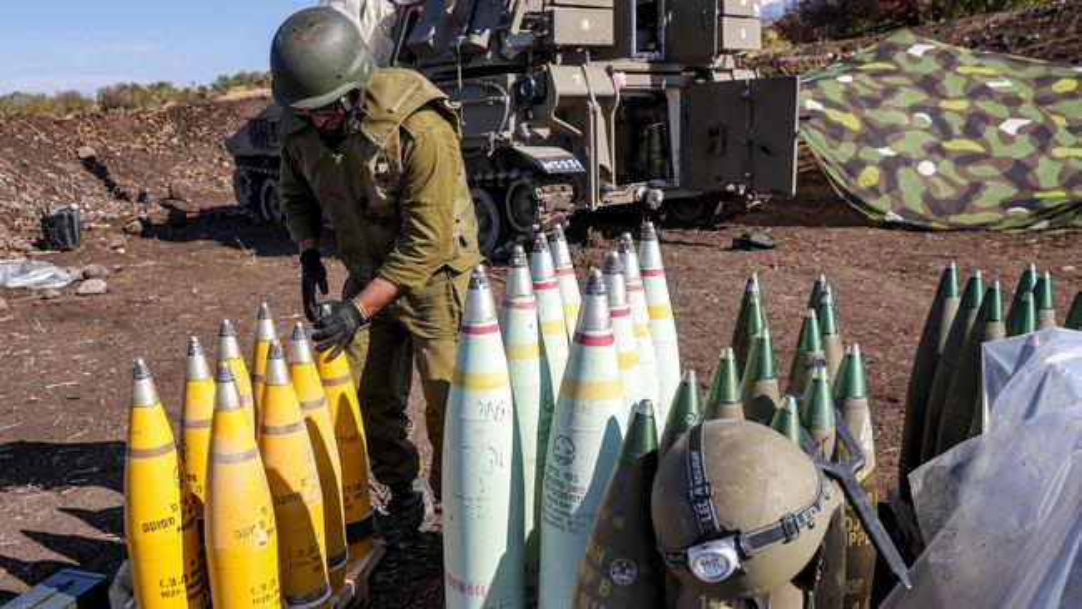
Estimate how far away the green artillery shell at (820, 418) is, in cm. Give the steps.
Edge pixels: (820, 365), (825, 459)
True span ≈ 20.6 cm
Apparent span = √((825 - 820)² + (459 - 365)²) = 94 px
Focal length ≈ 910 px
Distance = focal length × true span / apparent span = 910 × 20.6 / 94 = 199.4 cm
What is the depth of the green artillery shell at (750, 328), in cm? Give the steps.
Edge pixels: (759, 283), (738, 370)
True span ≈ 25.9 cm
Apparent span = √((759 - 738)² + (370 - 283)²) = 89 px
Distance = focal length × true span / apparent span = 910 × 25.9 / 89 = 264.8 cm
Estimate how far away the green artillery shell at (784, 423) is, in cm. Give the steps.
Edge pixels: (793, 395), (791, 441)
True span ≈ 9.2 cm
Apparent span = √((793 - 791)² + (441 - 395)²) = 46 px
Distance = focal length × true span / apparent span = 910 × 9.2 / 46 = 182.0 cm
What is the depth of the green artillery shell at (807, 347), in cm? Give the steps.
Edge pixels: (815, 312), (795, 395)
True span ≈ 22.1 cm
Apparent span = √((815 - 795)² + (395 - 312)²) = 85 px
Distance = focal length × true span / apparent span = 910 × 22.1 / 85 = 236.6 cm
